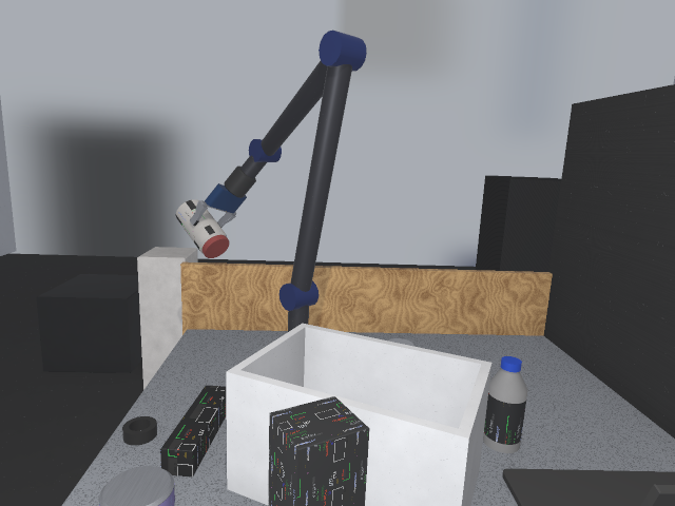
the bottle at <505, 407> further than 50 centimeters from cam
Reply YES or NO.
YES
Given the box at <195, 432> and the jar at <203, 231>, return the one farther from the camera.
The jar
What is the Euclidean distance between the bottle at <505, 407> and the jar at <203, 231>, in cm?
77.5 centimeters
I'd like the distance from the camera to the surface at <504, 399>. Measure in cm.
70.8 centimeters
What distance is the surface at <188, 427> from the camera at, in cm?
68.6 centimeters
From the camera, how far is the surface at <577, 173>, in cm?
109.0 centimeters
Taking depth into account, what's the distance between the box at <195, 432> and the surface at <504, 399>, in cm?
46.3 centimeters
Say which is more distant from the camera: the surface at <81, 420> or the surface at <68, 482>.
The surface at <81, 420>
